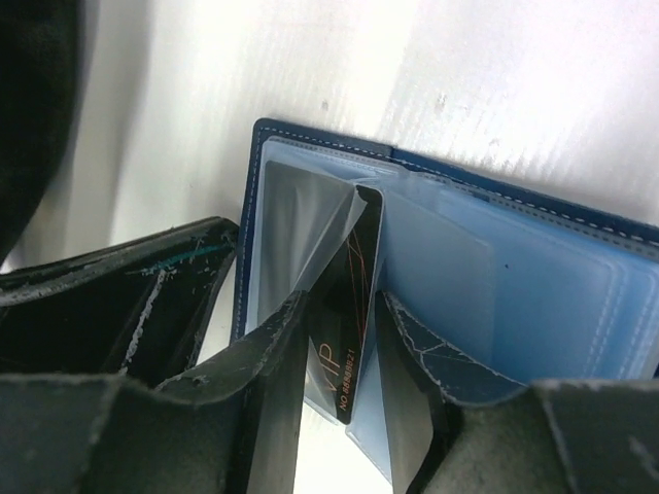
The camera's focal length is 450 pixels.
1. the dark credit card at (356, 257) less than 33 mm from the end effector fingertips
Yes
